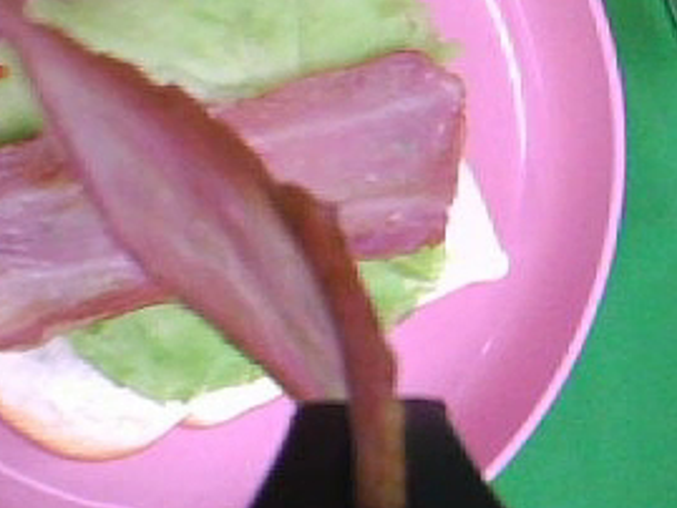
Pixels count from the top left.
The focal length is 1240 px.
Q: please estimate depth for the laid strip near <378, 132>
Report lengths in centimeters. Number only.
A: 29.4
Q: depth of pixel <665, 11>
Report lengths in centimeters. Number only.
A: 35.6
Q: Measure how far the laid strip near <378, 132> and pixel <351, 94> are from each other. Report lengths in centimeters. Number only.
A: 1.1
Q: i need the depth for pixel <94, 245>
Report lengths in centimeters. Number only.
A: 27.2
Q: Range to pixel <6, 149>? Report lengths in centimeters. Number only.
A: 26.5
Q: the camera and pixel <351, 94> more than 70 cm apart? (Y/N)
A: N
